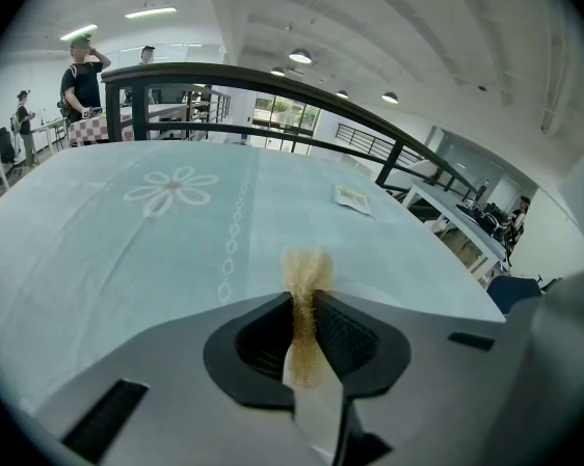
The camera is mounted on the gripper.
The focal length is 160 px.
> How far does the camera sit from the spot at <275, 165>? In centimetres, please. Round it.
37 cm.
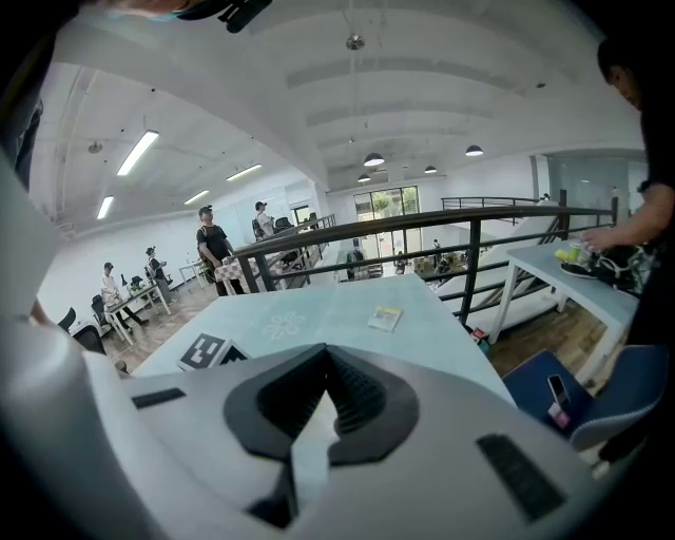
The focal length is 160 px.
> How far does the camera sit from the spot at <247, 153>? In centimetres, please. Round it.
342 cm.
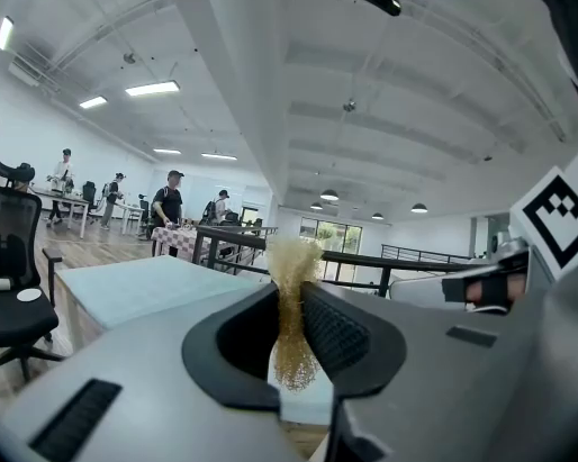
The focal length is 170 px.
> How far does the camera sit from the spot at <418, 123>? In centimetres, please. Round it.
254 cm.
